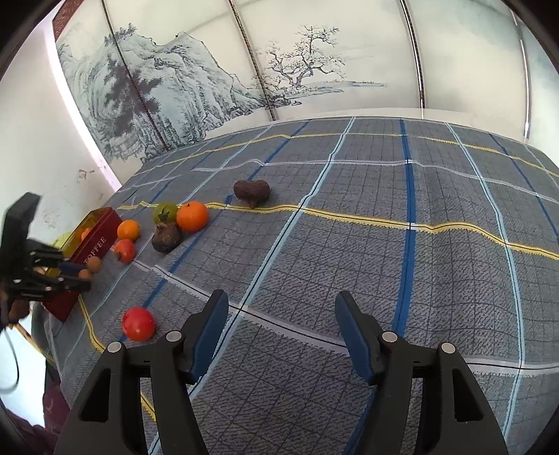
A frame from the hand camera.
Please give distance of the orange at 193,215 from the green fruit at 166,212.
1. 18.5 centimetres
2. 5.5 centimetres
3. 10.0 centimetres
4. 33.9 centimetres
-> 2
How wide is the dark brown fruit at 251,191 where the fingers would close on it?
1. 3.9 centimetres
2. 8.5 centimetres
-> 1
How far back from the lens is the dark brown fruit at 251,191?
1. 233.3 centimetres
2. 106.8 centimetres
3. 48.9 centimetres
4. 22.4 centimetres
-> 4
